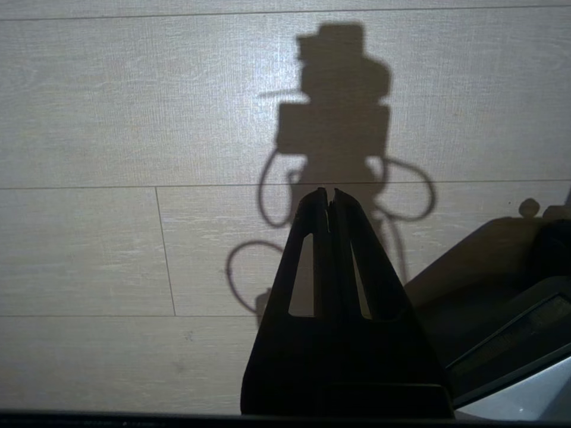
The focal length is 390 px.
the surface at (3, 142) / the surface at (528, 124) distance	642 mm
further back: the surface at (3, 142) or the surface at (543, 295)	the surface at (3, 142)
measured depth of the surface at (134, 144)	477 mm
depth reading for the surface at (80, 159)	486 mm
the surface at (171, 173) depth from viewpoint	487 mm
